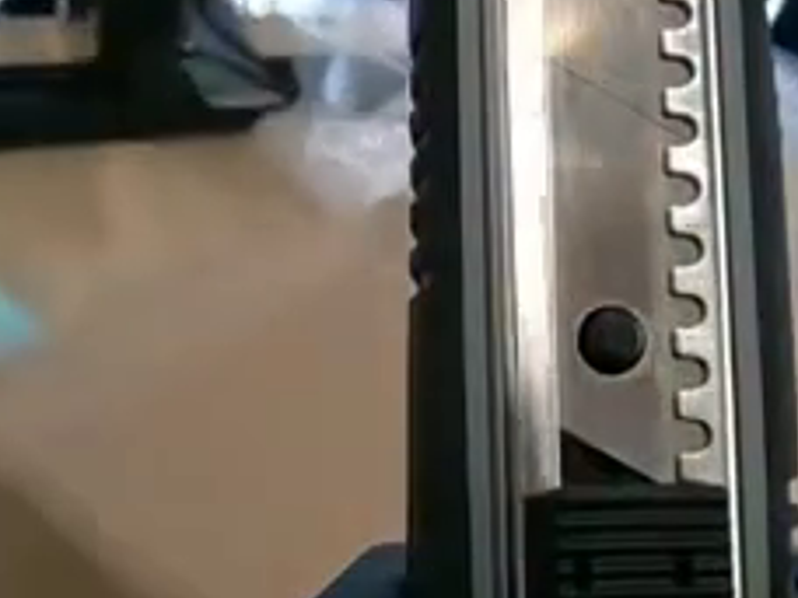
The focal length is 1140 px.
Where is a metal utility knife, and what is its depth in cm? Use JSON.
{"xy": [603, 323], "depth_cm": 8.9}
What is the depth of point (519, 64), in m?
0.093
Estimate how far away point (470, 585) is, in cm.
8.3
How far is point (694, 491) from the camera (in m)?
0.086
